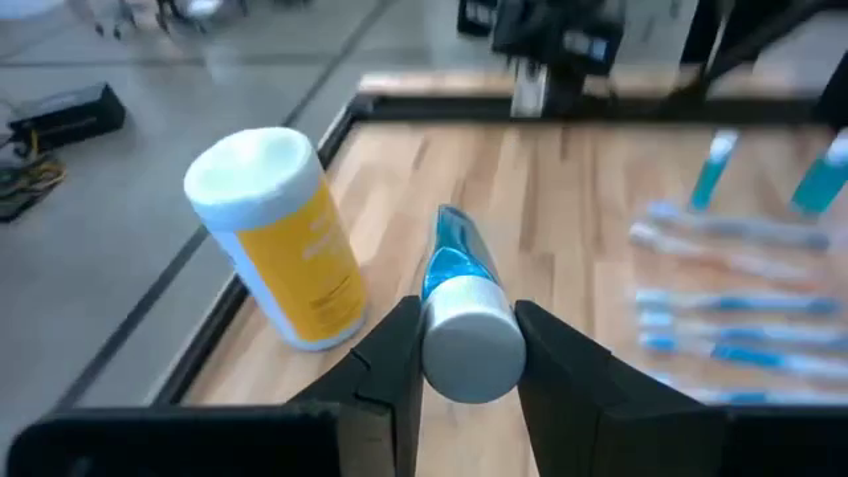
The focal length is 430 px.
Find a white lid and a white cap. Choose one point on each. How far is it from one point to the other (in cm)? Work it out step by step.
White lid: at (252, 180), depth: about 36.0 cm
White cap: at (472, 349), depth: about 8.7 cm
Gap in the image plane: about 17.3 cm
Depth gap = 36.0 - 8.7 = 27.3 cm
Distance = sqrt(gap in the image plane^2 + depth gap^2) = sqrt(17.3^2 + 27.3^2) = 32.3 cm
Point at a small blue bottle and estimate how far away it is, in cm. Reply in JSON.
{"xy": [826, 176], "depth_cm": 47.9}
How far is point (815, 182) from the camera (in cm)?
49.0
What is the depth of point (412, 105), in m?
0.803
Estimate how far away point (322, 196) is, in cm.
38.9
